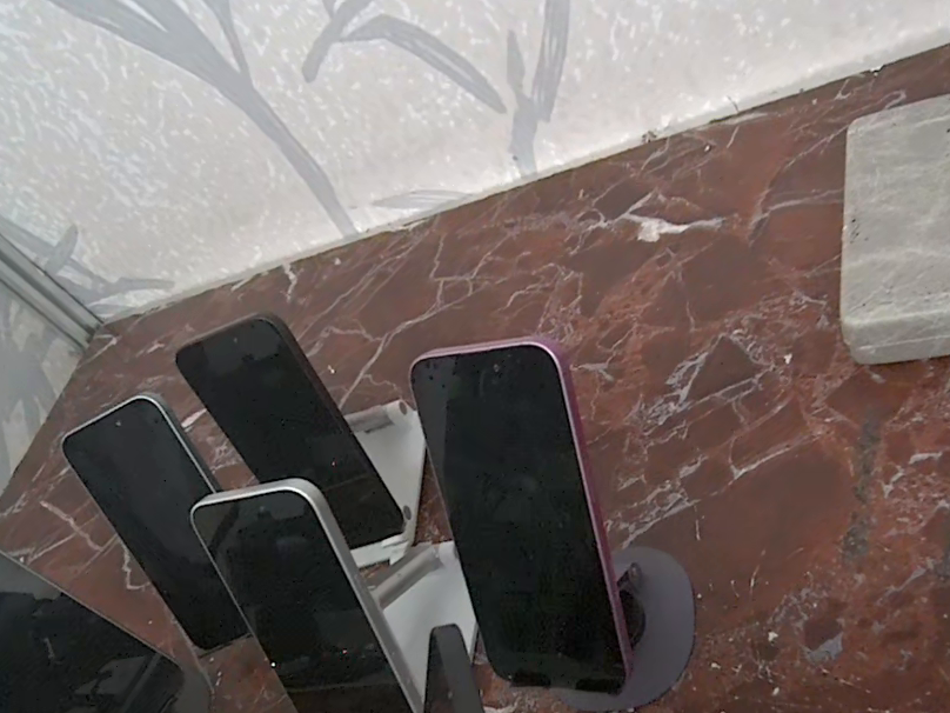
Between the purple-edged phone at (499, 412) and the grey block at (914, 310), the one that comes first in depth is the purple-edged phone.
